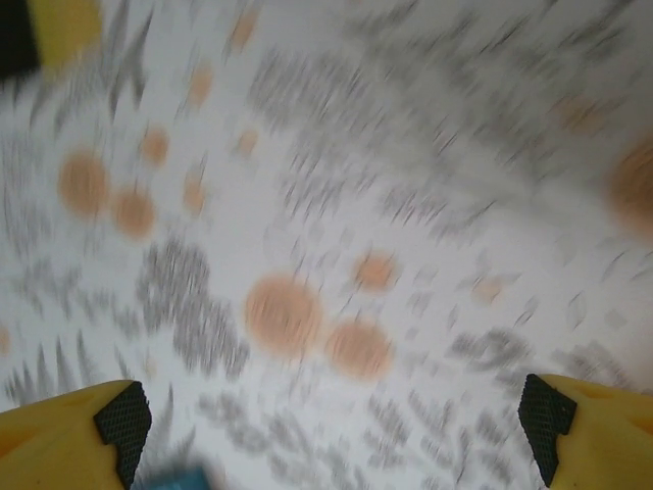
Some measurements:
**what is distance of the point at x=457, y=92 to the camera
(Unit: cm) Roughly is fine. Digits only.**
17

**What depth would a depth sensor at the camera report for the point at x=528, y=136? (Unit: cm) Roughly is fine. Digits only.**
16

**The point at x=361, y=308 is how far from the camera? (Unit: cm) Roughly is fine. Digits only.**
19

**Where along the depth axis is the point at x=432, y=189, counting from the camera? (Unit: cm) Roughly is fine. Digits only.**
17

**In three-dimensional space, how far apart are the point at x=361, y=308 and the point at x=144, y=200? (Unit: cm) Roughly is fine. Digits only.**
14

**camera to the point at x=567, y=415 distance pls
(Unit: cm) Roughly is fine. Digits only.**
8

